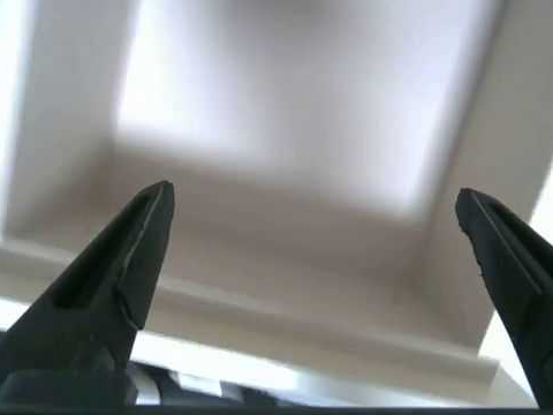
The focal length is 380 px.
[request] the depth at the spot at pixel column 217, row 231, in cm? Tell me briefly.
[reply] About 35.5 centimeters.
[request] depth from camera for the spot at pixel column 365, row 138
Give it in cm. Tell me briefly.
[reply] Around 32.7 centimeters.
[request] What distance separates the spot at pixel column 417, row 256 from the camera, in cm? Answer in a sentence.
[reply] The depth is 35.2 centimeters.
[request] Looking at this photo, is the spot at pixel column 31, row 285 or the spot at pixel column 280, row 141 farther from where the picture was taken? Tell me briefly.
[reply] Probably the spot at pixel column 280, row 141.
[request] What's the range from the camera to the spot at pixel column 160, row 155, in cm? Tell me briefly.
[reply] About 33.7 centimeters from the camera.
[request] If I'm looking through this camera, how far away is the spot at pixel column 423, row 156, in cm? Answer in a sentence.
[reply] The camera is 32.7 centimeters from the spot at pixel column 423, row 156.
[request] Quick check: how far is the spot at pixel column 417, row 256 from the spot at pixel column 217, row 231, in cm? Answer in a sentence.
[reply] They're about 19.0 centimeters apart.
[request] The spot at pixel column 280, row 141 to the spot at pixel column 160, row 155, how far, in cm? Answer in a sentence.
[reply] That's roughly 10.7 centimeters.
